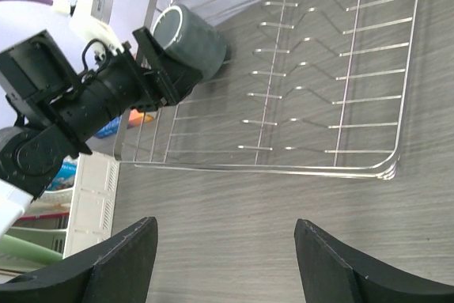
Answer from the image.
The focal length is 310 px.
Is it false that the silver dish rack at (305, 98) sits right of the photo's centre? No
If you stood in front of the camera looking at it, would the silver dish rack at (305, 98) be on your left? Yes
